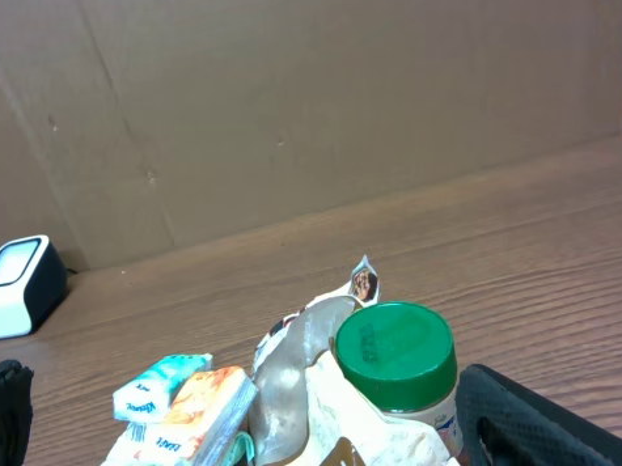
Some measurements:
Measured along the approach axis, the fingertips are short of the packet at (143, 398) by 157 mm.
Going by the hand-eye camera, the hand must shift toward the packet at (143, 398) down.
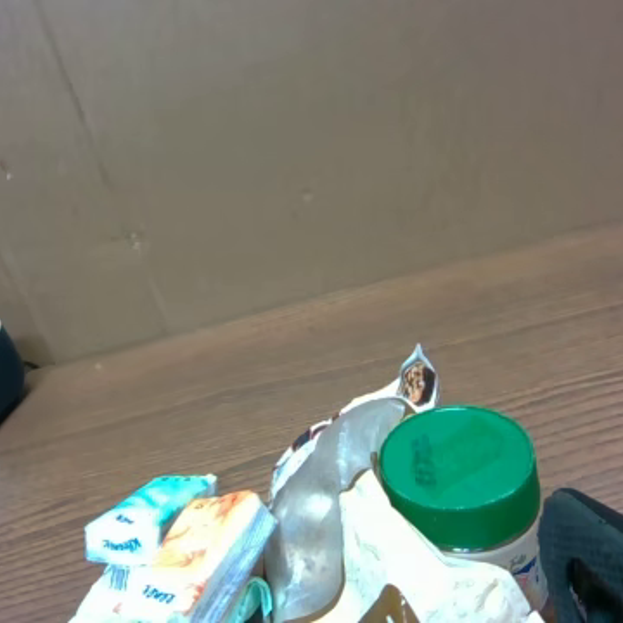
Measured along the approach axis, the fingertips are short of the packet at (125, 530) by 159 mm.
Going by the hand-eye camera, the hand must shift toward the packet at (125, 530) down.
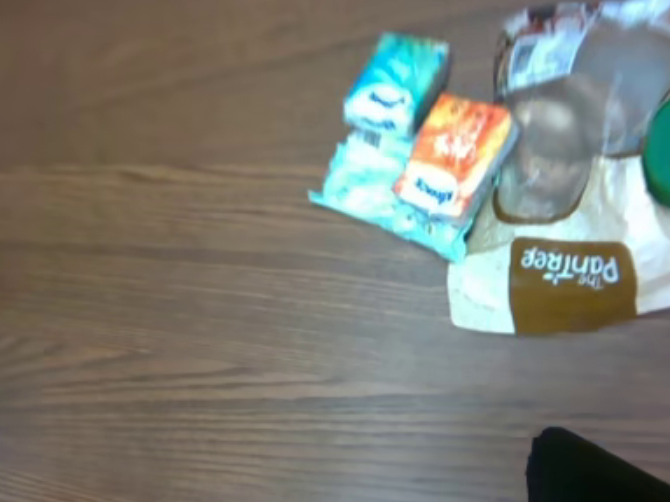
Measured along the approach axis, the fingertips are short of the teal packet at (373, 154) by 328 mm.
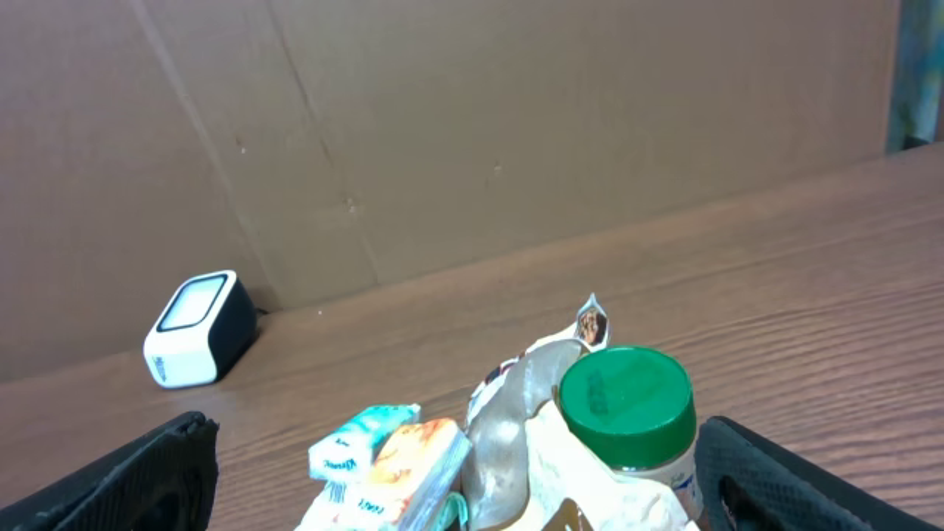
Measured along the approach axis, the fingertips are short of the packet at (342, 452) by 159 mm.
